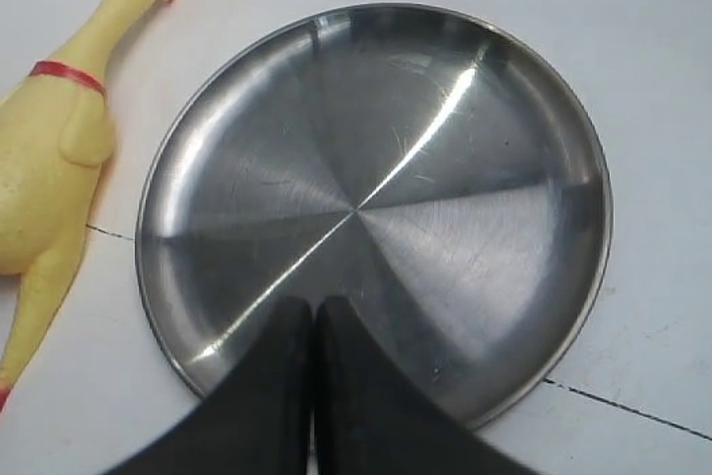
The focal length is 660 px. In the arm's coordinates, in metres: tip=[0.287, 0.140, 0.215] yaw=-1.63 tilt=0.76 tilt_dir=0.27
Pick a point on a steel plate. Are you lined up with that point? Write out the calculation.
Steel plate: at (411, 168)
Spot straight below the gripper: (431, 422)
Offset right in the image ≈ -0.004 m
Offset up in the image ≈ 0.141 m
Image right, in the arm's axes = (cos(yaw), sin(yaw)) = (cos(-1.63), sin(-1.63)) = (-0.059, -0.998)
Image up, in the arm's axes = (-sin(yaw), cos(yaw)) = (0.998, -0.059)
Move = offset right · image right + offset up · image up = -0.004 · (-0.059, -0.998) + 0.141 · (0.998, -0.059) = (0.141, -0.004) m
Target = tip + move = (0.287, 0.140) + (0.141, -0.004) = (0.428, 0.136) m
Length of the move = √(0.141² + (-0.004)²) = 0.141 m
Lined up (within 0.02 m)? 0.141 ≥ 0.02, so no
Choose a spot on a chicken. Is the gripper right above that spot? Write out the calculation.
Chicken: at (22, 168)
Spot straight below the gripper: (431, 422)
Offset right in the image ≈ -0.217 m
Offset up in the image ≈ 0.133 m
Image right, in the arm's axes = (cos(yaw), sin(yaw)) = (cos(-1.63), sin(-1.63)) = (-0.059, -0.998)
Image up, in the arm's axes = (-sin(yaw), cos(yaw)) = (0.998, -0.059)
Move = offset right · image right + offset up · image up = -0.217 · (-0.059, -0.998) + 0.133 · (0.998, -0.059) = (0.146, 0.209) m
Target = tip + move = (0.287, 0.140) + (0.146, 0.209) = (0.433, 0.349) m
Length of the move = √(0.146² + 0.209²) = 0.255 m
Lined up (within 0.02 m)? 0.255 ≥ 0.02, so no
